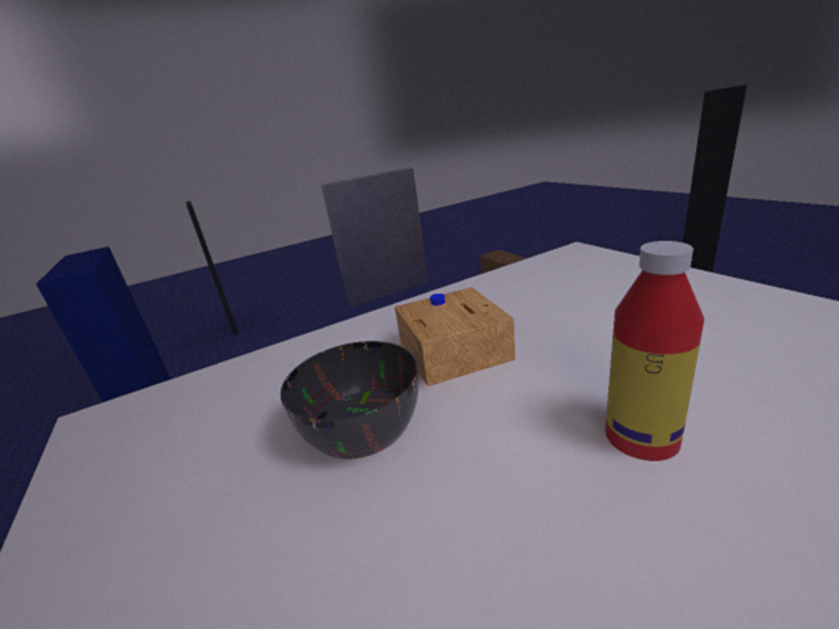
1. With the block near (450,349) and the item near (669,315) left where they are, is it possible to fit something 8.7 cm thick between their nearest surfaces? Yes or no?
yes
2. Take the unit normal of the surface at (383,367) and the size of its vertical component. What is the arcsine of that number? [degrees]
15°
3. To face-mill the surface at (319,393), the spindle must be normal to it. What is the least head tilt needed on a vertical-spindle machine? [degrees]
68°
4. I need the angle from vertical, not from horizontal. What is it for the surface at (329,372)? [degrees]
13°
